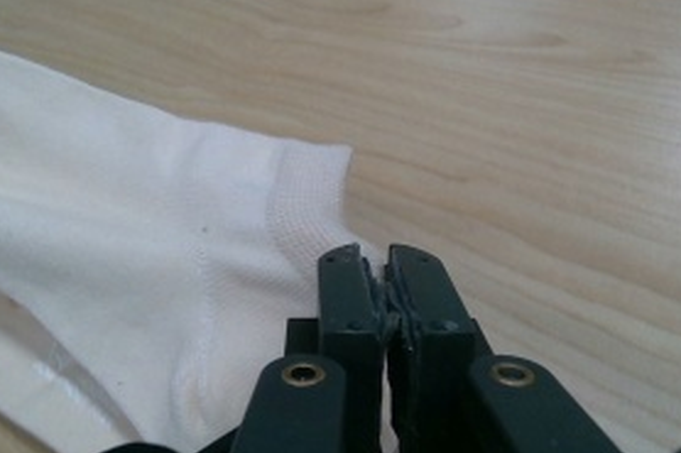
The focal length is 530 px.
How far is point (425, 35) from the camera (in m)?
0.262
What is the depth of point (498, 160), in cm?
20.7
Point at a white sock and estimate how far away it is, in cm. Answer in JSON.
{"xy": [128, 224], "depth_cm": 14.7}
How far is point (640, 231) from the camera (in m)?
0.178
